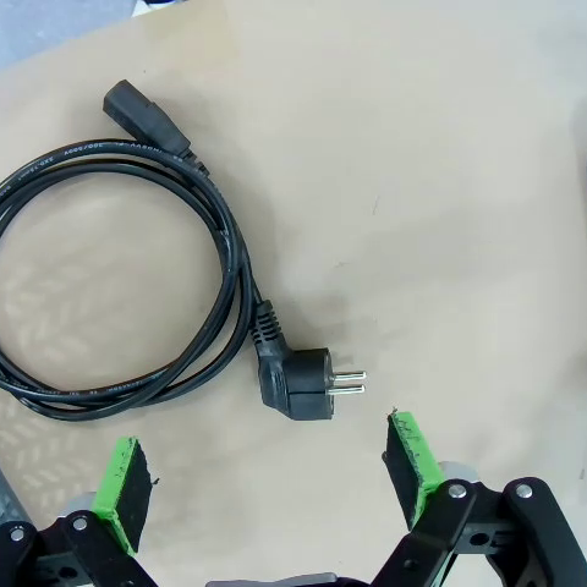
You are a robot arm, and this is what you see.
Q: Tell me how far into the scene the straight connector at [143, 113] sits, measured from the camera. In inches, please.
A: 7.2 in
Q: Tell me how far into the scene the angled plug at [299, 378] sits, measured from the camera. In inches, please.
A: 8.3 in
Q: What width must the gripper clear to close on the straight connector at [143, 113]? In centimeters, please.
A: 1.6 cm
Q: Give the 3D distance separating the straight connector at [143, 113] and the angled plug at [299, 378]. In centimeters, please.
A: 14.4 cm
